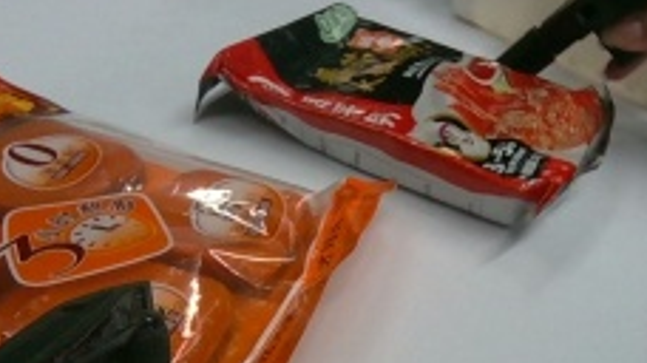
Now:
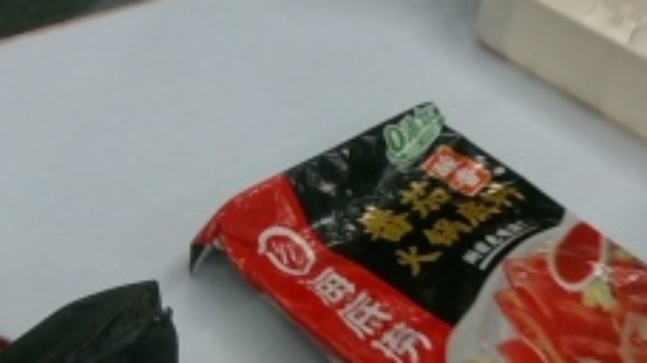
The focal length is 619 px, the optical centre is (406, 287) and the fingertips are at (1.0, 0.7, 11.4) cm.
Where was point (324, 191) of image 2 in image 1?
[285, 55]
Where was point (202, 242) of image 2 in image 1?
[210, 75]
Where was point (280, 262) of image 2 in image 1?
[270, 92]
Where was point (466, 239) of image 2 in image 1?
[400, 67]
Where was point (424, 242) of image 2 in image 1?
[369, 75]
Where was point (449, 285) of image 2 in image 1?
[399, 88]
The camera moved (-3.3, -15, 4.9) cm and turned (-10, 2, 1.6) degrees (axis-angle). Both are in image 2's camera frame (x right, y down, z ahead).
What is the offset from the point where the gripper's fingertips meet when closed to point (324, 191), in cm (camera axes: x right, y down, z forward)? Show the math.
Same point in image 1: (285, 55)
Lens distortion: small
Without the rotation = (285, 55) rotated by (10, -2, -1.6) degrees = (242, -77)
Disparity in y = -77 − 191 = -268 px
Pixels from centre = -77 − 287 = -364 px
Depth = (focal length × move down − pixels from centre × move ahead) ÷ disparity = (619 × (-15) − (-364) × 4.9) ÷ (-268) = (-9285 − (-1783.6)) ÷ (-268) = -7501.4 ÷ (-268) = 28.0 cm
Right of the camera = (x − centre x) × depth ÷ focal length = (324 − 406) × 28.0 ÷ 619 = -3.7 cm
Down from the camera = (y − centre y) × depth ÷ focal length = (191 − 287) × 28.0 ÷ 619 = -4.3 cm
Offset = (right, down, depth) − fingertips = (-3.7, -4.3, 28.0) − (1.0, 0.7, 11.4) = (-4.7, -5.0, 16.6) cm
Between the fingers? no
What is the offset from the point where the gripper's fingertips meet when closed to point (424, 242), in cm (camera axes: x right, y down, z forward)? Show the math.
Same point in image 1: (369, 75)
Lens distortion: small
Without the rotation = (369, 75) rotated by (10, -2, -1.6) degrees = (335, -54)
Disparity in y = -54 − 242 = -296 px
Pixels from centre = -54 − 287 = -341 px
Depth = (focal length × move down − pixels from centre × move ahead) ÷ disparity = (619 × (-15) − (-341) × 4.9) ÷ (-296) = (-9285 − (-1670.9)) ÷ (-296) = -7614.1 ÷ (-296) = 25.7 cm
Right of the camera = (x − centre x) × depth ÷ focal length = (424 − 406) × 25.7 ÷ 619 = 0.7 cm
Down from the camera = (y − centre y) × depth ÷ focal length = (242 − 287) × 25.7 ÷ 619 = -1.9 cm
Offset = (right, down, depth) − fingertips = (0.7, -1.9, 25.7) − (1.0, 0.7, 11.4) = (-0.3, -2.6, 14.3) cm
Between the fingers? no
